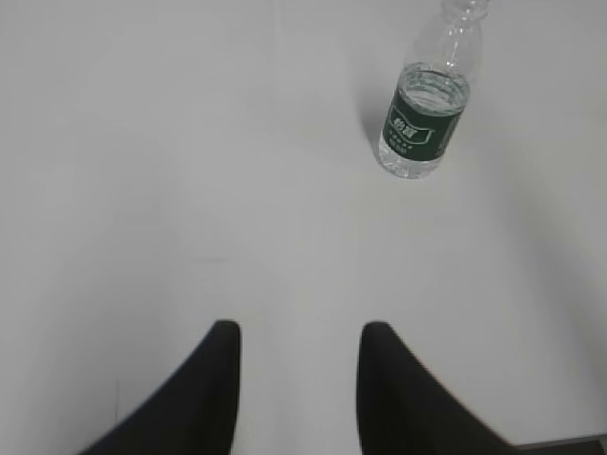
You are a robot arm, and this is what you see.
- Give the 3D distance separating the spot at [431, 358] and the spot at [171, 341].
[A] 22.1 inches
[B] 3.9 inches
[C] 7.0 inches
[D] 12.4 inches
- [C] 7.0 inches
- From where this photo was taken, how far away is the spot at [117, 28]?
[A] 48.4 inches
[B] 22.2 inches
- [B] 22.2 inches
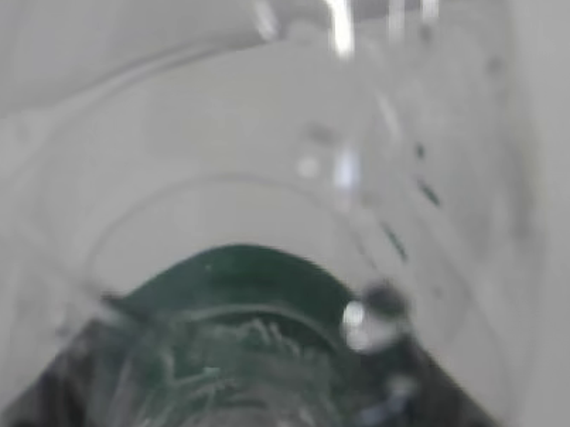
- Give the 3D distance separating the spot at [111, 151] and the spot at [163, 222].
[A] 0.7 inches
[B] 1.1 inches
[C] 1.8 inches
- [C] 1.8 inches
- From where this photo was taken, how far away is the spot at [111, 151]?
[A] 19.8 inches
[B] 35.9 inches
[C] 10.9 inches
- [C] 10.9 inches
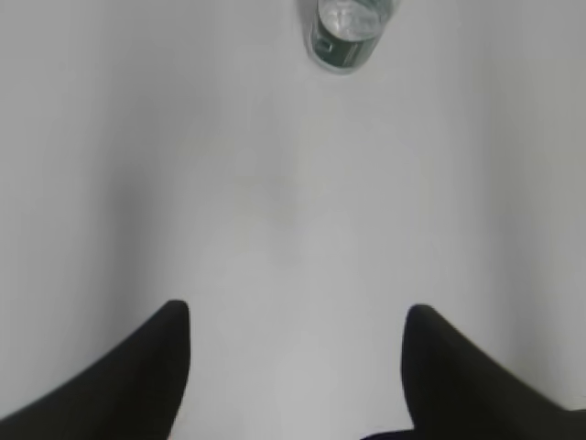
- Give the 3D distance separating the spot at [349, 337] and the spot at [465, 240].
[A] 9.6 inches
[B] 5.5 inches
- [B] 5.5 inches
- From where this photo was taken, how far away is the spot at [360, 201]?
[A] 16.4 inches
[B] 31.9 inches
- [A] 16.4 inches
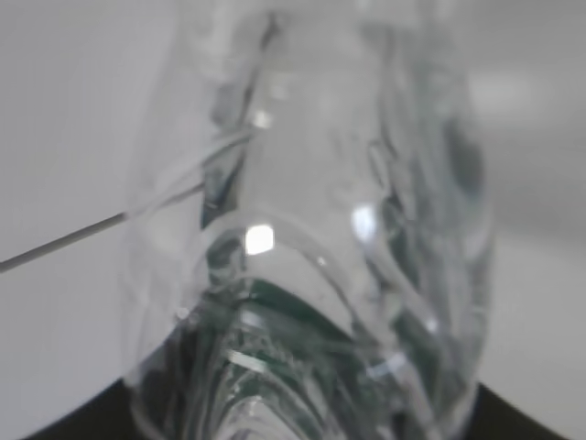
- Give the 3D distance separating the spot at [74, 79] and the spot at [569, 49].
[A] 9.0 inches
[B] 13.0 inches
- [B] 13.0 inches
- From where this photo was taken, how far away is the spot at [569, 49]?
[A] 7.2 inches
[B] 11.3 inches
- [A] 7.2 inches
